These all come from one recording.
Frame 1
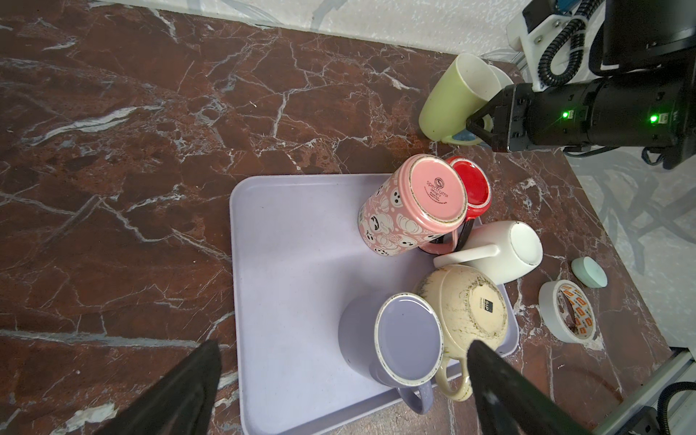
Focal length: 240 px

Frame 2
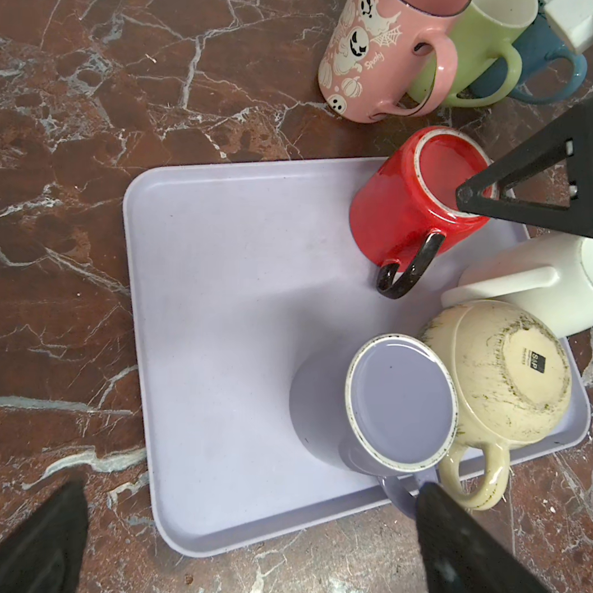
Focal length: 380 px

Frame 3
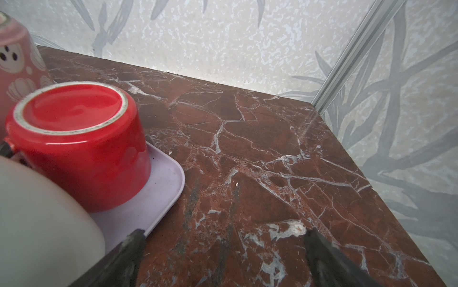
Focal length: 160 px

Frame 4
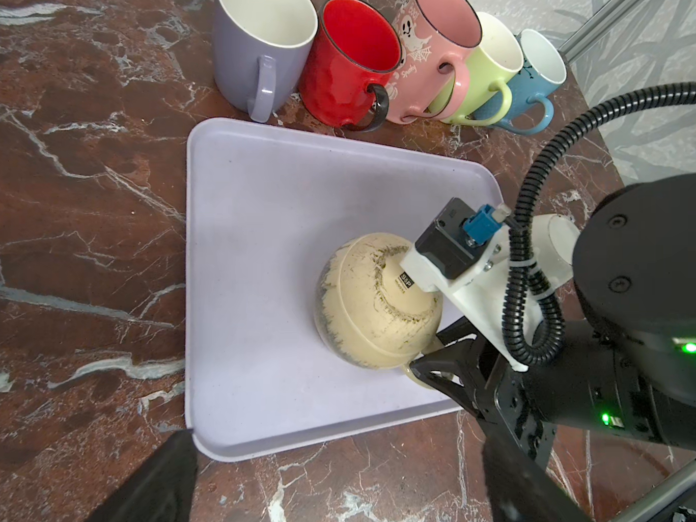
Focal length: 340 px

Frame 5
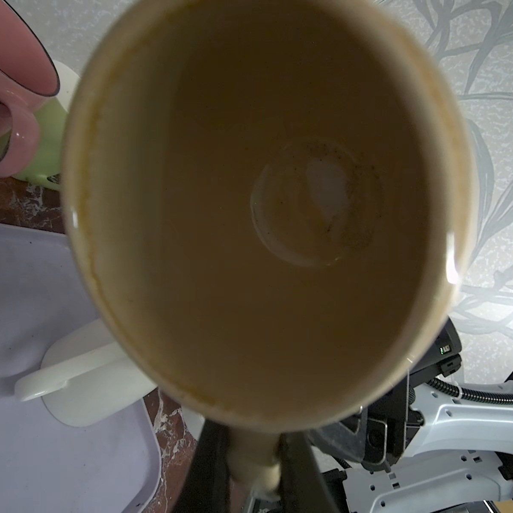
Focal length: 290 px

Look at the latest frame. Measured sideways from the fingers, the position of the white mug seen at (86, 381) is 14.1 cm to the left.
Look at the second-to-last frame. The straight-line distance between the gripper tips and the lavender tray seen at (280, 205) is 25.9 cm.
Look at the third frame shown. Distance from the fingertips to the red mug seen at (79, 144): 11.0 cm.
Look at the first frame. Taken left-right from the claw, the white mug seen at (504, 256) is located 19.1 cm to the right.
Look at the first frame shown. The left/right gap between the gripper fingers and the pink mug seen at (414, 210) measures 6.9 cm to the right.
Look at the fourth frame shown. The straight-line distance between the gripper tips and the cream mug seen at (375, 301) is 14.7 cm.
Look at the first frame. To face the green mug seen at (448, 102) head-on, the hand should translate 15.2 cm to the right and 6.8 cm up.
